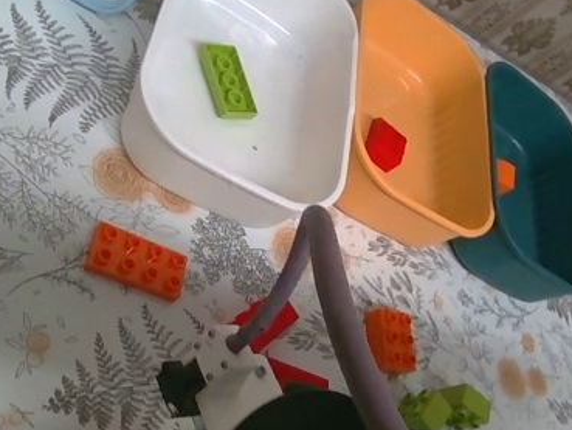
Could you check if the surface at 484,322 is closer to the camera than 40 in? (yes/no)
yes

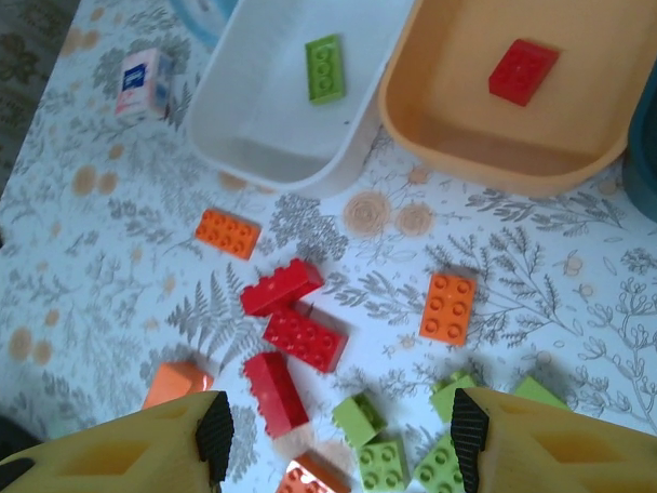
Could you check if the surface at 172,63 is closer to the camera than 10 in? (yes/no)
no

